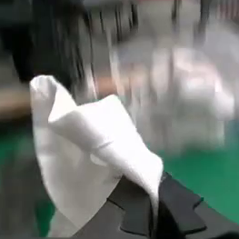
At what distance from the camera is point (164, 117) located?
1.678 feet

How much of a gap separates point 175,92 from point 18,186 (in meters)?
0.298

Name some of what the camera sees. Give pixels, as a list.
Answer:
- towel (86, 138)

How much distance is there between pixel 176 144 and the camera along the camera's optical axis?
1.871ft

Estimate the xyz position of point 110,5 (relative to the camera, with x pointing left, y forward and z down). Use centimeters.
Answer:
(2.7, 88.8, -34.4)

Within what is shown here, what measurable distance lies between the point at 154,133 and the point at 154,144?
0.102 ft

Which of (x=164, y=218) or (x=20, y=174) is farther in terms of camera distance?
(x=20, y=174)

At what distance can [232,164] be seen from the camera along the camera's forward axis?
1.823ft

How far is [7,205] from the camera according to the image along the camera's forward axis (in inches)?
17.77

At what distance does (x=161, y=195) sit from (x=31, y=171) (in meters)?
0.408

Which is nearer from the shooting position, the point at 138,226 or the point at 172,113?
the point at 138,226

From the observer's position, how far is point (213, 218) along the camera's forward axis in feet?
0.215

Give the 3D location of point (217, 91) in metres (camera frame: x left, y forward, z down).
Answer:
(-0.166, 0.499, -0.047)

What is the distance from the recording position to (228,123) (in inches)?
22.22

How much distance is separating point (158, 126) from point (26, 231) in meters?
0.277

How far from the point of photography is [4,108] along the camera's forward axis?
2.407 feet

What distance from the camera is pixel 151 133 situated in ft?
1.762

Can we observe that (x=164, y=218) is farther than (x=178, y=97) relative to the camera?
No
